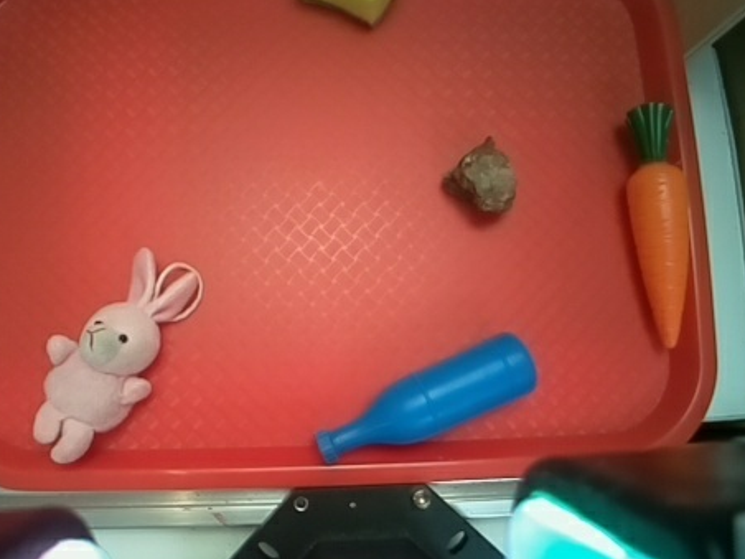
If I drag the blue bottle at (431, 398) straight toward the pink plush bunny, which way does it move in the image, right or left?
A) left
B) right
=> A
Ranking the objects by how close they appear to the image's bottom edge, closest first, does the toy carrot rank above the pink plush bunny?
A) no
B) yes
=> A
If a hook dragged the toy carrot horizontally until it lined up with the picture's centre, would it move left or right?
A) left
B) right
=> A
If you convert top-origin pixel y to y-up coordinates using y' = height - y, which has the larger y', the toy carrot or the pink plush bunny?
A) the toy carrot
B) the pink plush bunny
=> A
In image pixel coordinates, with x growing rightward, does the blue bottle at (431, 398) have a smaller x value than the pink plush bunny?
A) yes
B) no
=> B
To get rid of the toy carrot with a single half-width crop, which side should I cut away, right or left?
A) left
B) right
=> B
